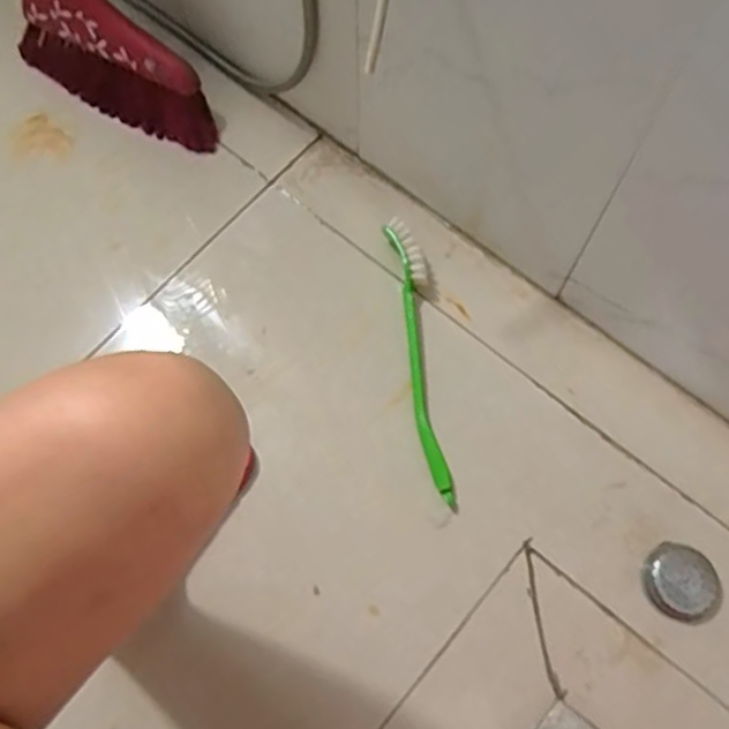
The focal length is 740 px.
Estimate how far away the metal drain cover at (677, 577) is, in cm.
76.7
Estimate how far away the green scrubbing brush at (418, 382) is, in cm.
83.3
